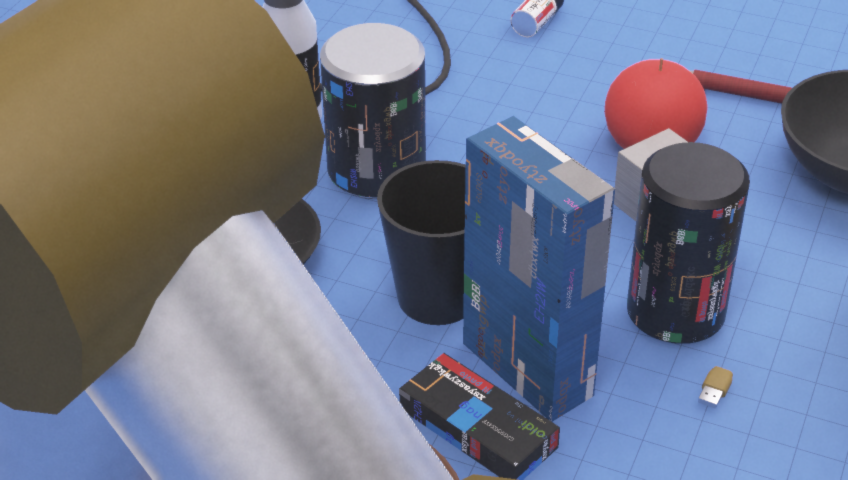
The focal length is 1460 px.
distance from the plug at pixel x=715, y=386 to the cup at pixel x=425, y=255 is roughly 7.9 inches
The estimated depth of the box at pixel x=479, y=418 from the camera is 34.9 inches.
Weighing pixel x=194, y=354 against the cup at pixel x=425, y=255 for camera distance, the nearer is pixel x=194, y=354.
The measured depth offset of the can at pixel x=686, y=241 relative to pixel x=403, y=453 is 16.0 inches.
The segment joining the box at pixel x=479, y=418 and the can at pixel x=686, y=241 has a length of 6.6 inches.
